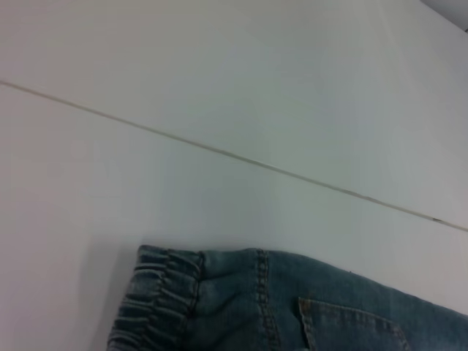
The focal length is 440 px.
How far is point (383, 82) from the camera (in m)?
0.625
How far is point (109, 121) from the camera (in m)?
0.326
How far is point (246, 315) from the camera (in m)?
0.298
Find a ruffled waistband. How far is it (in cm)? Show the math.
Location: (157, 300)
Edges: (126, 292), (189, 314)
Size in pixels = √((189 - 126)² + (314 - 292)²) = 67 px
True size ≈ 4.1 cm
Depth = focal length × true size / size in pixels = 440 × 4.1 / 67 = 26.9 cm
